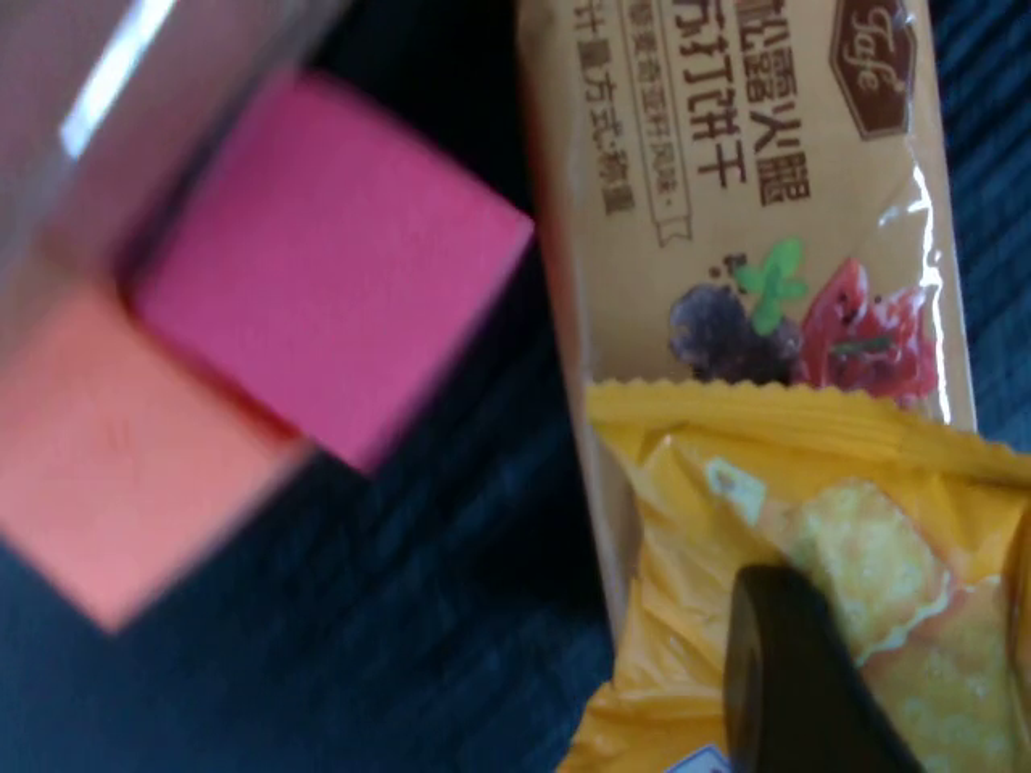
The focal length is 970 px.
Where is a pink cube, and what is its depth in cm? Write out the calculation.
Position in the image: (324, 266)
Opposite edges: (246, 392), (417, 137)
Size in pixels = sqrt((417 - 246)^2 + (392 - 137)^2) = 307 px
Physical size ≈ 3.8 cm
Distance from the camera = focal length * physical size / size in pixels = 970 * 3.8 / 307 = 12.0 cm
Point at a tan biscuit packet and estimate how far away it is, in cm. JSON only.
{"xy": [741, 194], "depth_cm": 12.7}
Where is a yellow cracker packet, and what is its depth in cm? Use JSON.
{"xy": [807, 517], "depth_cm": 10.7}
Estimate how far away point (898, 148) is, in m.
0.125
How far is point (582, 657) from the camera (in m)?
0.163
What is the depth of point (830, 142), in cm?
12.5
